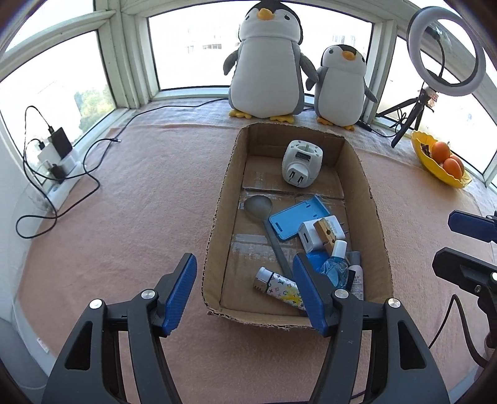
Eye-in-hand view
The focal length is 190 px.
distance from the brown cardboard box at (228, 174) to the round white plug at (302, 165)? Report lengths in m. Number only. 0.099
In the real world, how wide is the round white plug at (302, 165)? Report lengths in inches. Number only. 2.1
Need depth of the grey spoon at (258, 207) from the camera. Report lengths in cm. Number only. 24.9
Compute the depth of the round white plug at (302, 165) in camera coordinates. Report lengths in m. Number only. 0.239
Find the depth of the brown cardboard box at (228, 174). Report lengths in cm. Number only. 21.1
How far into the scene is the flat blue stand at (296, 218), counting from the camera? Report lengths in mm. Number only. 238
